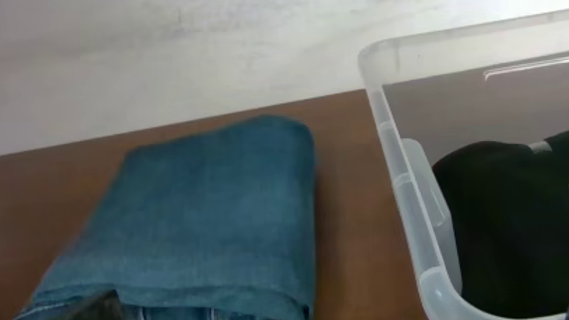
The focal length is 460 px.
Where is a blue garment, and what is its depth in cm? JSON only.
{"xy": [197, 239], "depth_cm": 31.9}
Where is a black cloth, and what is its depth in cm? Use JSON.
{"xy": [523, 224], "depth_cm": 24.8}
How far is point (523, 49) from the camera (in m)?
0.36
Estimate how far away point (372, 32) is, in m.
0.59
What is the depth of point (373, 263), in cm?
34.1
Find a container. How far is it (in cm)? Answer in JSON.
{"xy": [510, 80], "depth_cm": 36.9}
